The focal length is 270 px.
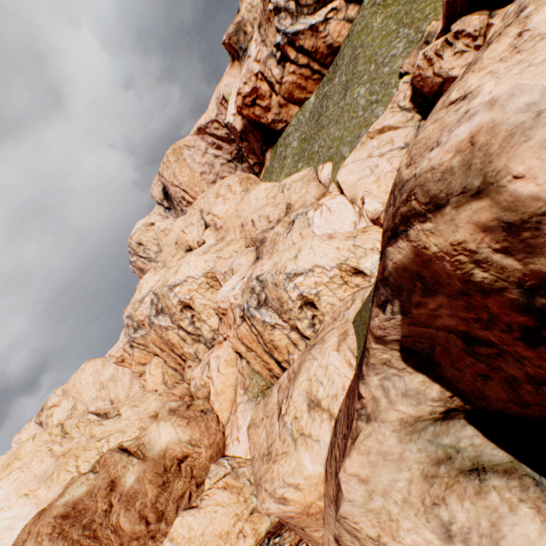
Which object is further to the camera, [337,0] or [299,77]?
[299,77]

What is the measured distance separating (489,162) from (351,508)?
2.78 meters

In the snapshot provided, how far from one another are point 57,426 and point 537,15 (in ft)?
129

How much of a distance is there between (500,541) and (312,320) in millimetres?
19918

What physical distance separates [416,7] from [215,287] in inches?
1612

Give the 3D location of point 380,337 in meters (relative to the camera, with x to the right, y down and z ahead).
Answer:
(1.00, 0.60, 2.53)

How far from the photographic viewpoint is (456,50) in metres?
19.1

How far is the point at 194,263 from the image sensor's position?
4328cm

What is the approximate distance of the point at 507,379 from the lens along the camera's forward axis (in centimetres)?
186

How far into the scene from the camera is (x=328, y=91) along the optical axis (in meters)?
40.8

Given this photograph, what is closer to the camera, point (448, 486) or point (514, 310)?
point (514, 310)

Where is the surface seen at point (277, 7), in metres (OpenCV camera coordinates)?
(0.72, -40.55, 41.66)

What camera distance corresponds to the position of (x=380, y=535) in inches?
89.0

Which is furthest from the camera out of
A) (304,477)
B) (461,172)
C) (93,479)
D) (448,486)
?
(93,479)

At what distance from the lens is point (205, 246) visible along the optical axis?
56.6m

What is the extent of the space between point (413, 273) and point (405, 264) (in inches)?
3.2

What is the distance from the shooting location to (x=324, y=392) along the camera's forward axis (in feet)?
17.5

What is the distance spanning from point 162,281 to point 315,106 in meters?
38.1

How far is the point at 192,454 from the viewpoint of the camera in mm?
24109

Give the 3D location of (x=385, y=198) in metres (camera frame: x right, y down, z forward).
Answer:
(9.54, -6.35, 23.22)

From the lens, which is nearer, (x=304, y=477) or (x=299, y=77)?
(x=304, y=477)

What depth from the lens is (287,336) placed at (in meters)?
22.3

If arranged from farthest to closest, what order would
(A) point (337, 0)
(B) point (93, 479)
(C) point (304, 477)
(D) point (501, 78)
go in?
(A) point (337, 0) > (B) point (93, 479) > (C) point (304, 477) > (D) point (501, 78)
